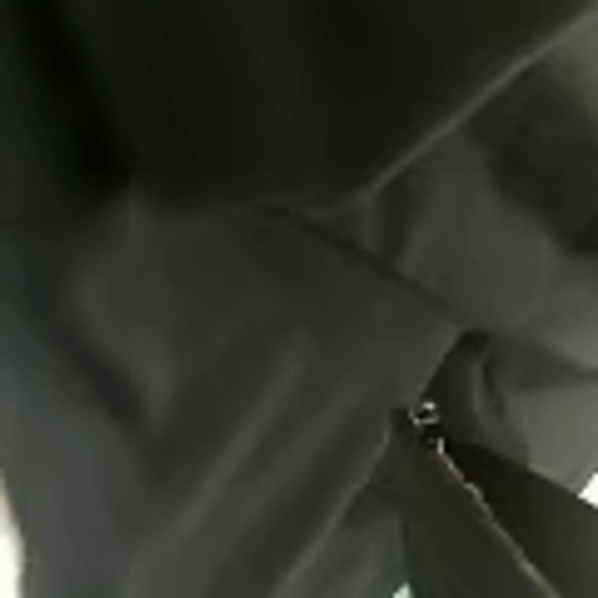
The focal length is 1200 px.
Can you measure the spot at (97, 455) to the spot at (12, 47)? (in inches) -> approx 3.5 inches
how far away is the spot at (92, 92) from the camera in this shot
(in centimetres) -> About 20.4 centimetres.
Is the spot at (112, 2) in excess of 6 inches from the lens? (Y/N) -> Y
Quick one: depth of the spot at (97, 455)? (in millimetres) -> It's roughly 240 millimetres from the lens.
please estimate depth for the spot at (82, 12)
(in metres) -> Approximately 0.196 metres.
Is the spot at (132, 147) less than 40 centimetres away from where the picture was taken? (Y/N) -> Y
